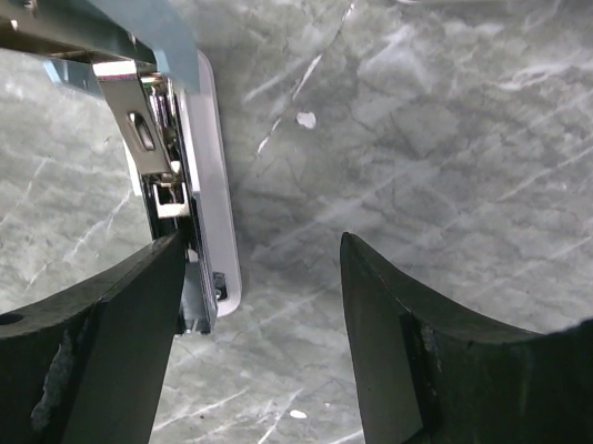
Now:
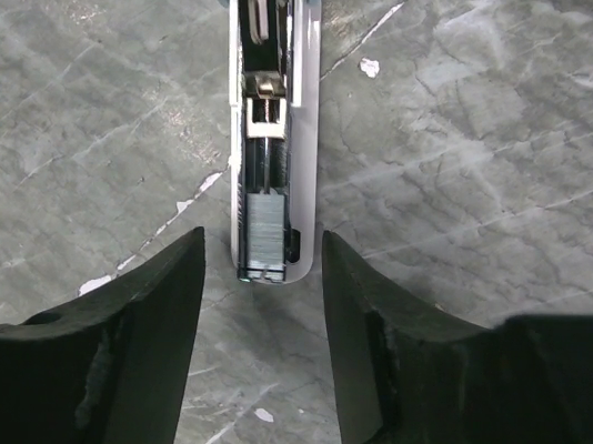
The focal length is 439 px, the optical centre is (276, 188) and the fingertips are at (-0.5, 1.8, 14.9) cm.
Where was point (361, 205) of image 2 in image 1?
[332, 239]
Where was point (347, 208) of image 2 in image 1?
[320, 243]
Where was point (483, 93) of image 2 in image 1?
[418, 118]
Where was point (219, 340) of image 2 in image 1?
[242, 369]
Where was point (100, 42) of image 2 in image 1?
[50, 157]
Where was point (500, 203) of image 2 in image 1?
[455, 207]
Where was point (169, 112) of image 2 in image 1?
[136, 202]
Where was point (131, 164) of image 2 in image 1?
[119, 252]
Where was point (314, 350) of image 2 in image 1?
[325, 358]
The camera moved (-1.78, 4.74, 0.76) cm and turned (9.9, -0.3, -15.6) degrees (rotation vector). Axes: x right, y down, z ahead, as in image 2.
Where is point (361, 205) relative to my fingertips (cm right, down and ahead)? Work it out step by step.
In image 1: (332, 239)
Lens distortion: small
With the camera's turn undone = (332, 239) rotated by (-9.9, 0.3, 15.6) degrees = (310, 332)
Parallax in y = 332 − 205 = 127 px
Pixels from centre = 332 − 188 = 144 px
Depth = (focal length × move down − pixels from centre × move ahead) ÷ parallax = (439 × 4.74 − 144 × 0.76) ÷ 127 = (2080.86 − 109.44) ÷ 127 = 1971.42 ÷ 127 = 15.5 cm
Right of the camera = (x − centre x) × depth ÷ focal length = (361 − 276) × 15.5 ÷ 439 = 3.0 cm
Down from the camera = (y − centre y) × depth ÷ focal length = (205 − 188) × 15.5 ÷ 439 = 0.6 cm
Offset = (right, down, depth) − fingertips = (3.0, 0.6, 15.5) − (-0.5, 1.8, 14.9) = (3.5, -1.2, 0.6) cm
If I closed now, would that point be between the fingertips? maybe
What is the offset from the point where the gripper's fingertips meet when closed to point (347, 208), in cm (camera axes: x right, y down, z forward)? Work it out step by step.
In image 1: (320, 243)
Lens distortion: small
With the camera's turn undone = (320, 243) rotated by (-9.9, 0.3, 15.6) degrees = (296, 332)
Parallax in y = 332 − 208 = 124 px
Pixels from centre = 332 − 188 = 144 px
Depth = (focal length × move down − pixels from centre × move ahead) ÷ parallax = (439 × 4.74 − 144 × 0.76) ÷ 124 = (2080.86 − 109.44) ÷ 124 = 1971.42 ÷ 124 = 15.9 cm
Right of the camera = (x − centre x) × depth ÷ focal length = (347 − 276) × 15.9 ÷ 439 = 2.6 cm
Down from the camera = (y − centre y) × depth ÷ focal length = (208 − 188) × 15.9 ÷ 439 = 0.7 cm
Offset = (right, down, depth) − fingertips = (2.6, 0.7, 15.9) − (-0.5, 1.8, 14.9) = (3.1, -1.1, 1.0) cm
If I closed now, would that point be between the fingertips? no
